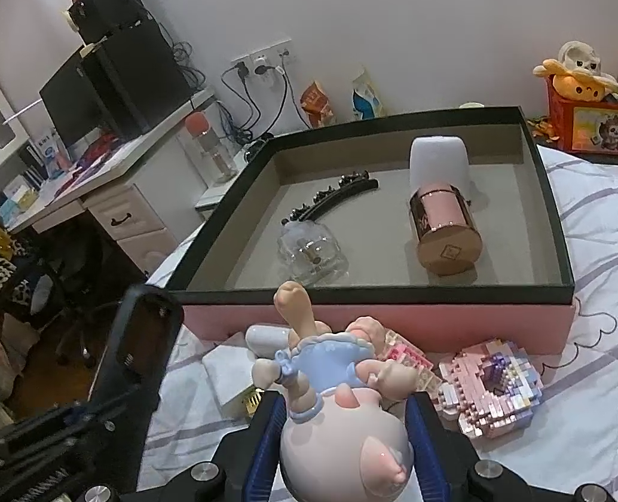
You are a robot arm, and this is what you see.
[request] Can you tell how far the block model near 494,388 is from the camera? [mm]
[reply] 160 mm
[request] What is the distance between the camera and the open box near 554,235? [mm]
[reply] 186 mm
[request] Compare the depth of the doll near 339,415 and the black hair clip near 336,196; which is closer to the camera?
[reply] The doll
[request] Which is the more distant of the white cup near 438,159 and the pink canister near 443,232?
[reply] The white cup
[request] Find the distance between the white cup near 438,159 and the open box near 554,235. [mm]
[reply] 133 mm
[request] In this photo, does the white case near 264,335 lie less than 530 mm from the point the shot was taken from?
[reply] Yes
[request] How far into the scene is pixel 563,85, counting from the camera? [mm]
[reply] 680 mm
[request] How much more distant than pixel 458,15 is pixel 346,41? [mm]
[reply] 182 mm
